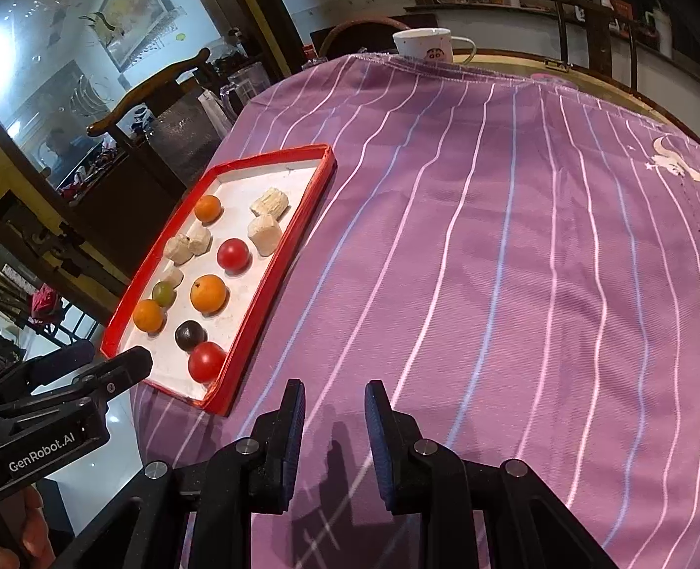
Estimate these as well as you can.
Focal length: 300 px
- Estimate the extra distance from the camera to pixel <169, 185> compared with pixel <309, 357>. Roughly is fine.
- 465 mm.
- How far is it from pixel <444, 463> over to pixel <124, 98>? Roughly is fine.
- 909 mm.
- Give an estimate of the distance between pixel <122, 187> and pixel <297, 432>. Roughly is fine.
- 1265 mm.
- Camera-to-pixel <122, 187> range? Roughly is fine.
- 902 mm.
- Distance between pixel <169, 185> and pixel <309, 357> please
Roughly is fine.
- 722 mm.
